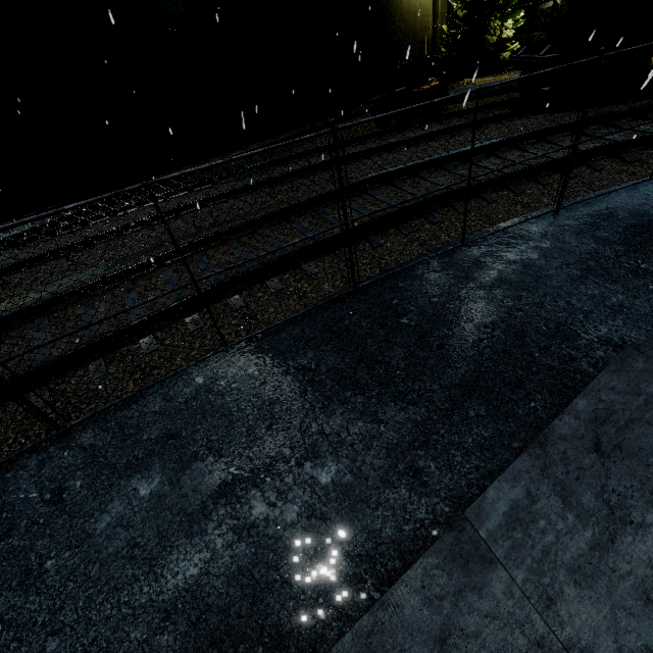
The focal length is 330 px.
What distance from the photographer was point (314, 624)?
218 centimetres

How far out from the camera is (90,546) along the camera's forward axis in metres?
2.67

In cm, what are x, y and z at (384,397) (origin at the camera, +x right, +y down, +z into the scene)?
(58, 72, 331)

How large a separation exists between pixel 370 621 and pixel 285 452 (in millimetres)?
1402

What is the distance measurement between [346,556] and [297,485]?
0.64 meters

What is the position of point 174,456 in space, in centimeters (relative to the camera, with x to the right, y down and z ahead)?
(-148, 127, 319)

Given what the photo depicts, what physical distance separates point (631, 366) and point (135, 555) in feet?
14.6

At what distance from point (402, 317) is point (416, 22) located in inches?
1111

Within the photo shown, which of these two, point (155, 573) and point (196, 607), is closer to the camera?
point (196, 607)

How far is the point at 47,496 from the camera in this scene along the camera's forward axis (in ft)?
10.1

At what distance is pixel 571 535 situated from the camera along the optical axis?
2.06 metres

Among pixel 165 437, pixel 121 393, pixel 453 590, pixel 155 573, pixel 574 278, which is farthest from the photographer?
pixel 574 278

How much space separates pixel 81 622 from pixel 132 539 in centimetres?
52

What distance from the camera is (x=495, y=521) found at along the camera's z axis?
2.18 m

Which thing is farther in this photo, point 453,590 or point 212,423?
point 212,423

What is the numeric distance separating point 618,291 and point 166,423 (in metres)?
5.73

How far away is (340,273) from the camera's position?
518 centimetres

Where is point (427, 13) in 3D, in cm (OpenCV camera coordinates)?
(703, -2188, 2284)

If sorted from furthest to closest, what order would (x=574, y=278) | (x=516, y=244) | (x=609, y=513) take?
(x=516, y=244) → (x=574, y=278) → (x=609, y=513)

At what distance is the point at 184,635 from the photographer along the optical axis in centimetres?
215

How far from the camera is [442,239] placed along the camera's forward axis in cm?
556

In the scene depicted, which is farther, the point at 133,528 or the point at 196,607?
the point at 133,528

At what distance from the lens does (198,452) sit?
3.18 metres
